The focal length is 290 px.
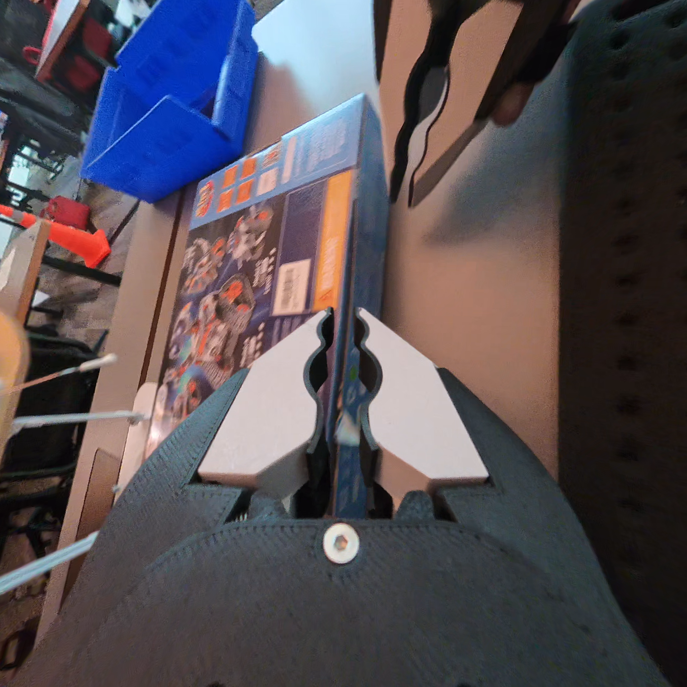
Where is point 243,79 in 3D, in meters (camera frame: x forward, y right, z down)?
(0.391, -0.135, -0.357)

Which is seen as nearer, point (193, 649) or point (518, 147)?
point (193, 649)

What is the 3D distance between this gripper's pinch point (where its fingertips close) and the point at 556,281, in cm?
13.8

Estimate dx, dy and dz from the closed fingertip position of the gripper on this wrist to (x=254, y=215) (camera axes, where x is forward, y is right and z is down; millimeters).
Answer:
(111, -81, -101)

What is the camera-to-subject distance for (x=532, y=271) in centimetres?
18.8

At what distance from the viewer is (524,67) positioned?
13.4 cm

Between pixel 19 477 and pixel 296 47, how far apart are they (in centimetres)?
155.0

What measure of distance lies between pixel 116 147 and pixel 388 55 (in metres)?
0.425

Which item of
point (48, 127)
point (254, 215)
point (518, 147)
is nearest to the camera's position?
point (518, 147)

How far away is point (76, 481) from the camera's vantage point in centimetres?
48.9

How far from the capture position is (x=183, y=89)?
51.1 centimetres

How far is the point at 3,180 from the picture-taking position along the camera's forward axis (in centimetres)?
292.5

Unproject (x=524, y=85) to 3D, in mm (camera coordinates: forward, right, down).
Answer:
(150, 94, -135)

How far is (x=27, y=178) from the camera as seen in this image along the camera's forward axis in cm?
462.1

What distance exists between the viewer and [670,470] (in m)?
0.128

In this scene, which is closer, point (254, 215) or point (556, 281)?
point (556, 281)

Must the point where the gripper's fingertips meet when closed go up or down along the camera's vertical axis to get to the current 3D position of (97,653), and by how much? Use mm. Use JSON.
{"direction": "down", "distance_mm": 57}

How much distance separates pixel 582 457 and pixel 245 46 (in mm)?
581

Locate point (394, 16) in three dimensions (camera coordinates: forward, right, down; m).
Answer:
(0.148, 0.026, -0.168)

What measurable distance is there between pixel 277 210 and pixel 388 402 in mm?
220

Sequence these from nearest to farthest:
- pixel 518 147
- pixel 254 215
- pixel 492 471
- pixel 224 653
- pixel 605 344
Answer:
pixel 224 653 < pixel 492 471 < pixel 605 344 < pixel 518 147 < pixel 254 215

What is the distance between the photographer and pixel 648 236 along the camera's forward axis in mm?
147

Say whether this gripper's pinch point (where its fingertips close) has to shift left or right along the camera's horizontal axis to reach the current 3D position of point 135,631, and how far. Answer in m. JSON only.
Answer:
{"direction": "left", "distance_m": 0.029}

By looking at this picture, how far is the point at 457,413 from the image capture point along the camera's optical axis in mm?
79

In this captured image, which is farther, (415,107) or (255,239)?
(255,239)

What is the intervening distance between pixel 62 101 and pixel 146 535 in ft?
14.476

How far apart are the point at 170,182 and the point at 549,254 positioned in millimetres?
541
